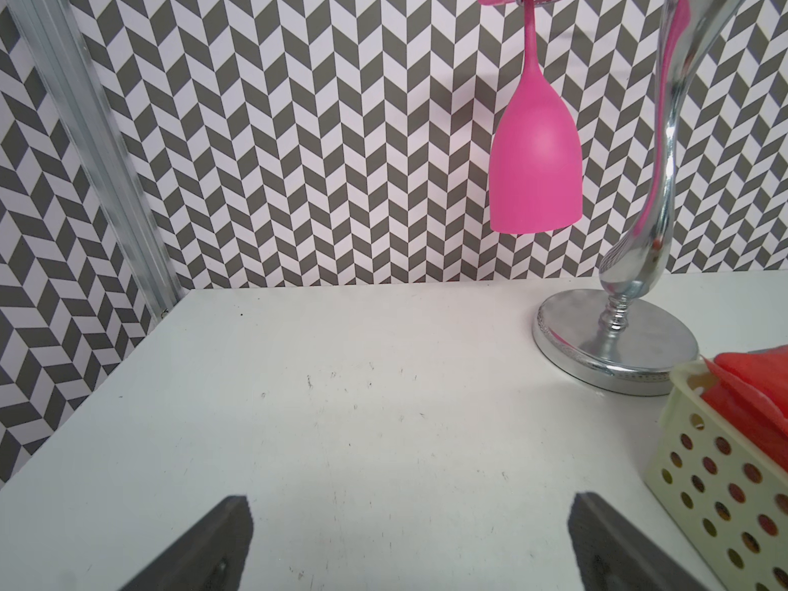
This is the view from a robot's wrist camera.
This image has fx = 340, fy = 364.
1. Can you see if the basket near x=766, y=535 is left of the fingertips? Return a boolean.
false
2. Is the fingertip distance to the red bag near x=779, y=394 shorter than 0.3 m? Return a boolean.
true
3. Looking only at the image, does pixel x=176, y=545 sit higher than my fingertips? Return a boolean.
False.
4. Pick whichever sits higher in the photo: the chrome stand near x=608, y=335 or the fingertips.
The chrome stand near x=608, y=335 is higher in the photo.
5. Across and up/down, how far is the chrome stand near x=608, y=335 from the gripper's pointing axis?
It's 0.208 m to the right and 0.081 m down in the gripper's frame.
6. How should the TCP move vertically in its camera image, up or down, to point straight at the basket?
Nudge it down.
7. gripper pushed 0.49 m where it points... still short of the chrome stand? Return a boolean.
false
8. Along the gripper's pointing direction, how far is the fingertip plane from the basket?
0.036 m from the fingertips.
